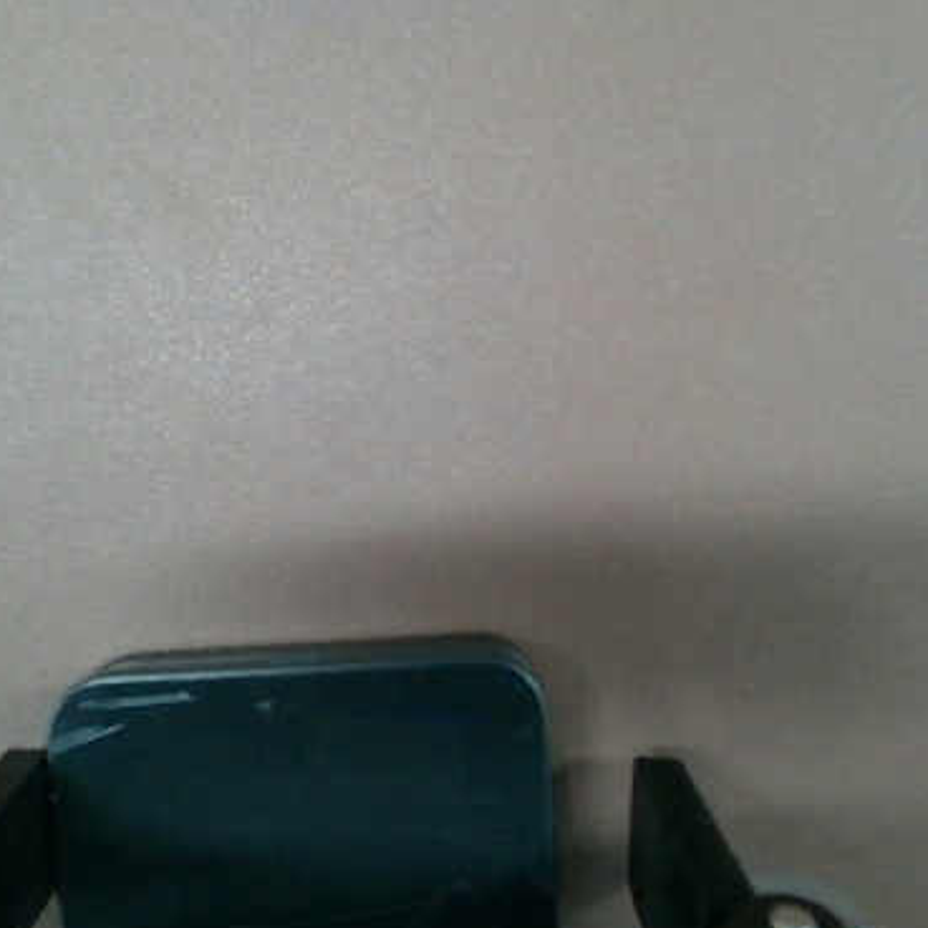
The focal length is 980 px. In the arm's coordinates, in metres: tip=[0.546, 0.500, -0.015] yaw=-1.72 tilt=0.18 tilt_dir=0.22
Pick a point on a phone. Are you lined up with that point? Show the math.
Phone: at (308, 841)
Where the gripper would land: (353, 780)
Gap right in the image ≈ -0.004 m
Gap up in the image ≈ -0.001 m
Image right, in the arm's axes = (cos(yaw), sin(yaw)) = (cos(-1.72), sin(-1.72)) = (-0.149, -0.989)
Image up, in the arm's axes = (-sin(yaw), cos(yaw)) = (0.989, -0.149)
Move = gap right × image right + gap up × image up = -0.004 × (-0.149, -0.989) + (-0.001) × (0.989, -0.149) = (0.000, 0.004) m
Goal = tip + move = (0.546, 0.500) + (0.000, 0.004) = (0.546, 0.504) m
Distance to move = √(0.000² + 0.004²) = 0.004 m
Lined up (within 0.02 m)? 0.004 < 0.02, so yes
